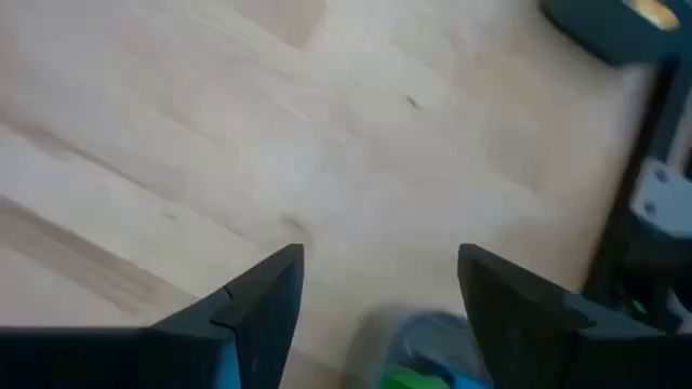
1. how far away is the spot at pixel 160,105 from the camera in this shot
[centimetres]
24.1 centimetres.
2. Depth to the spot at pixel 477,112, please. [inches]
11.4 inches.
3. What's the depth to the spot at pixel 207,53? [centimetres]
25.2 centimetres.
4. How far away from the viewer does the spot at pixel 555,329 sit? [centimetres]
6.2 centimetres.
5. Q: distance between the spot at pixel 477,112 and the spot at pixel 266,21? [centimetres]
18.2 centimetres.
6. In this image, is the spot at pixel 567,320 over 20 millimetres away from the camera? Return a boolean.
True
